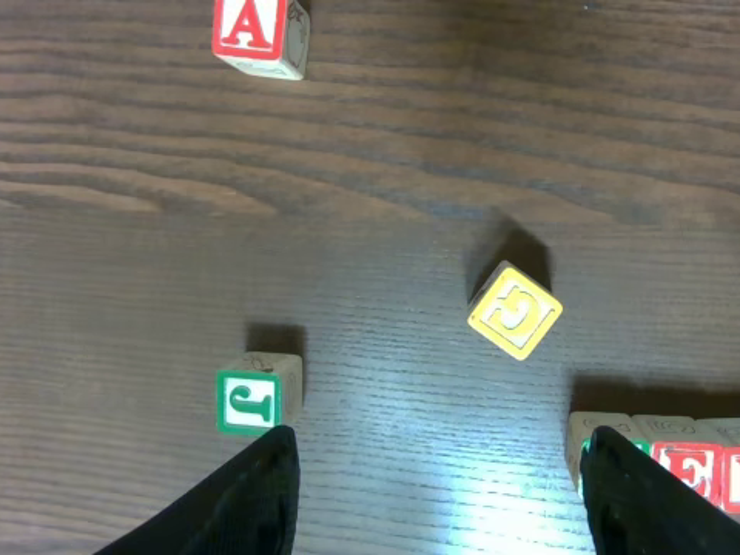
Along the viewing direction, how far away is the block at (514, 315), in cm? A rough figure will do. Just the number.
21
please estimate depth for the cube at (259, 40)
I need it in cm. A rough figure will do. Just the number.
20
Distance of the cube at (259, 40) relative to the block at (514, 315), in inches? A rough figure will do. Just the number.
6
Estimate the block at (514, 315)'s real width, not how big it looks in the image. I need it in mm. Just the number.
33
